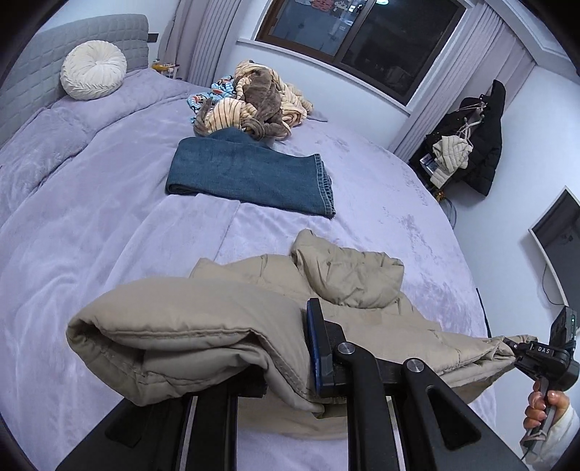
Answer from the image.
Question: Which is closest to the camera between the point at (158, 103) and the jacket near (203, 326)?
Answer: jacket near (203, 326)

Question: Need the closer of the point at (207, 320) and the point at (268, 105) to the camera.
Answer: point at (207, 320)

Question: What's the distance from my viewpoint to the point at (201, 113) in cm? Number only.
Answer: 60.7

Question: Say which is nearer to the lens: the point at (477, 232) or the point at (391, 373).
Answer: point at (391, 373)

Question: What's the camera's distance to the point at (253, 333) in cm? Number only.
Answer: 6.9

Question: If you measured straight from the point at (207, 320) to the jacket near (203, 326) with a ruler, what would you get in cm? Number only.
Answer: 0.3

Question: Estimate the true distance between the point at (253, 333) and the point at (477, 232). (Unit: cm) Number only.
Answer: 190.1

